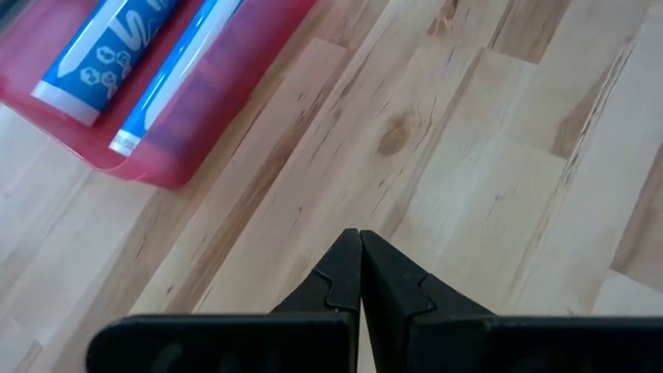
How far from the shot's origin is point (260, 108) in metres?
0.284

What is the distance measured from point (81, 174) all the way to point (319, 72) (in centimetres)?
23.1

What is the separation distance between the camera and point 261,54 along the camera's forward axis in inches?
11.30

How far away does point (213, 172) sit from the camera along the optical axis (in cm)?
27.3

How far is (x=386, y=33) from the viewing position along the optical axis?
283mm

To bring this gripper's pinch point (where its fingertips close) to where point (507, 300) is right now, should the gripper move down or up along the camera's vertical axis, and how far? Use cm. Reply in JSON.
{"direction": "down", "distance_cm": 5.1}

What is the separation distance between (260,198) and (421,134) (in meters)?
0.131

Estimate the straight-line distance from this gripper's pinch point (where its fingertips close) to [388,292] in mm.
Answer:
40

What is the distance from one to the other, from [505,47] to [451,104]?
0.212 feet

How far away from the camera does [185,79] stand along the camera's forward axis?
0.244 metres

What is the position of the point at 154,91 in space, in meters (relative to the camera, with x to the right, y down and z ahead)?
(-0.133, -0.073, 0.248)

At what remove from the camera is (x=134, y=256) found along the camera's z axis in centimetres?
26.4

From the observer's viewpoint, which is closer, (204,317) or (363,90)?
(204,317)

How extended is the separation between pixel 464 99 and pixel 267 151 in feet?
0.516

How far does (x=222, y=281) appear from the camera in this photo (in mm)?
245

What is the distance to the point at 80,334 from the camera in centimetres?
25.2

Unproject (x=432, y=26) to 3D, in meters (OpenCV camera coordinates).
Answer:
(0.082, -0.135, 0.277)

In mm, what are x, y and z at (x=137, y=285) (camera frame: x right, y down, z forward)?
(-151, 74, 256)

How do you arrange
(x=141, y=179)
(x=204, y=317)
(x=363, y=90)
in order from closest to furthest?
(x=204, y=317) < (x=141, y=179) < (x=363, y=90)

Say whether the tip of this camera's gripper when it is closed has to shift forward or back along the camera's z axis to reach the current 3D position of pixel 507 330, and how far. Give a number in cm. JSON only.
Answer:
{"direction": "back", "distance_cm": 7.5}

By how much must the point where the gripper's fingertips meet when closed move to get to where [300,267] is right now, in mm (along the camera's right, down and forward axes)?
(-33, 36, 128)

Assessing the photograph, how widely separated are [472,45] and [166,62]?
241mm

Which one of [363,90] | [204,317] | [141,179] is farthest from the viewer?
[363,90]

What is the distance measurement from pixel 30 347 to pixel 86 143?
16.3 cm

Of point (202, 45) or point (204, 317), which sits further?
point (202, 45)

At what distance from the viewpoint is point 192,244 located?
258 millimetres
